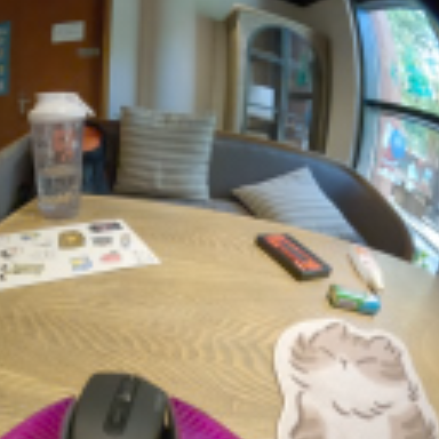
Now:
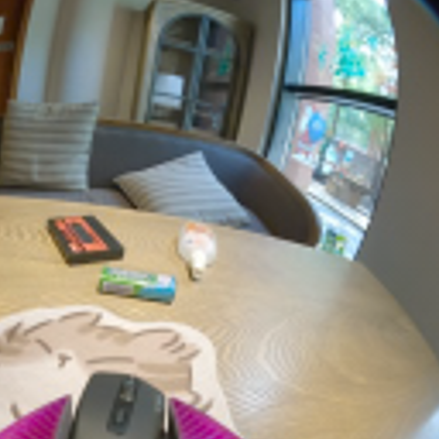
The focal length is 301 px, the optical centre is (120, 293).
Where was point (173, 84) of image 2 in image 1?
[263, 94]
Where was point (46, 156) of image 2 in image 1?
[168, 164]
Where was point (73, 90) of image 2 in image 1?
[167, 98]
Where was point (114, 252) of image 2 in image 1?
[326, 270]
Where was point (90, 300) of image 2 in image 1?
[331, 313]
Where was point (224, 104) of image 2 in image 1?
[308, 116]
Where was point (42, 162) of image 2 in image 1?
[165, 171]
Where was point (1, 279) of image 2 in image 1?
[256, 292]
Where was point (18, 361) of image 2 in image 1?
[318, 367]
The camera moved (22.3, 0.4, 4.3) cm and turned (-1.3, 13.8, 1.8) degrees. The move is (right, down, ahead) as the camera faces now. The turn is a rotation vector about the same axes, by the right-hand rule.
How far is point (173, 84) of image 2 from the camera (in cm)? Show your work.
In image 1: (263, 94)
Lens distortion: too large to triangulate
Depth by eye: about 189.4 cm
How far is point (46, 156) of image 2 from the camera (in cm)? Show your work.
In image 1: (168, 164)
Lens distortion: too large to triangulate
Depth by eye: about 120.5 cm
